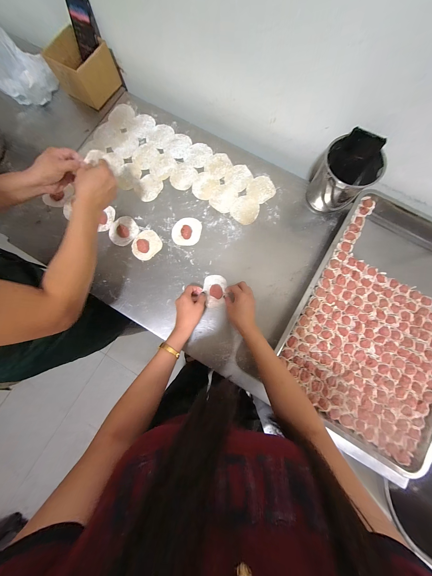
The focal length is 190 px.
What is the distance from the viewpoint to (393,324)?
485 mm

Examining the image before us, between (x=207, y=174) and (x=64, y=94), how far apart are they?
21.19 inches

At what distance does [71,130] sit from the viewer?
60.8 cm

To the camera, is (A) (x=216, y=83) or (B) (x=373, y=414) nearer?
(B) (x=373, y=414)

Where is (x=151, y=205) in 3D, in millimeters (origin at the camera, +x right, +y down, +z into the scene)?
(-192, -244, 578)

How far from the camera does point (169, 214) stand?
1.884ft

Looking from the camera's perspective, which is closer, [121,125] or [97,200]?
[97,200]

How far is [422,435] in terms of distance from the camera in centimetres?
43.3

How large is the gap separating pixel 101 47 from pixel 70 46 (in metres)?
0.11

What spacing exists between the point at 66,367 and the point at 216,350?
124.0cm

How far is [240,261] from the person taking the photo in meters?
0.55

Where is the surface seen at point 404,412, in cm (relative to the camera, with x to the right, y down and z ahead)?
(43.1, 28.6, 44.5)

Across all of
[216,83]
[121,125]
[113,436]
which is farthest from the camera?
[121,125]

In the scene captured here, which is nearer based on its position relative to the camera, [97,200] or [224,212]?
[97,200]

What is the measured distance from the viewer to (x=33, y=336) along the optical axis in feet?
1.10

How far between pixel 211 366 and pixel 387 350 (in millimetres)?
431

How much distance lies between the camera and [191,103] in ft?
1.98

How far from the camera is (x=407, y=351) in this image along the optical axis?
472mm

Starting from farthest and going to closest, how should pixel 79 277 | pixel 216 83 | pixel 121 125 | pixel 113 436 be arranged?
pixel 121 125, pixel 216 83, pixel 79 277, pixel 113 436

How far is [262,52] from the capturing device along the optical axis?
460 millimetres

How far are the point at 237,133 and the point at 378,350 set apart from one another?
2.314 feet

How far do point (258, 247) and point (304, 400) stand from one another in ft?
1.24

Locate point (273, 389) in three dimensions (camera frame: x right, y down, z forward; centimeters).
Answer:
(10.8, 19.0, 36.4)
